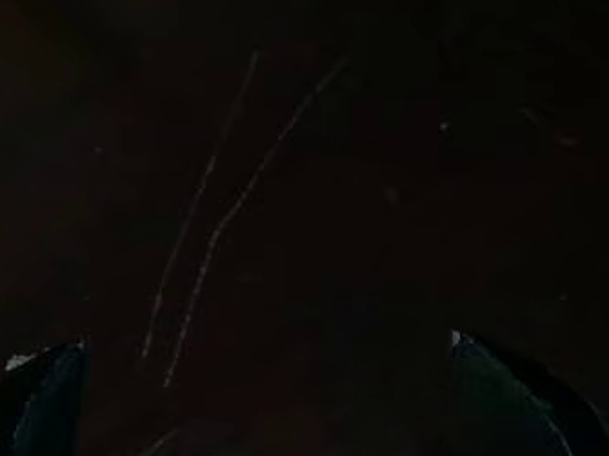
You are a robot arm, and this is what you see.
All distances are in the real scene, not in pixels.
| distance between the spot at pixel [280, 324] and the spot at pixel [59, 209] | 73mm |
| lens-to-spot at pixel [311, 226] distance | 183mm |
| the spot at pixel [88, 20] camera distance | 245mm |
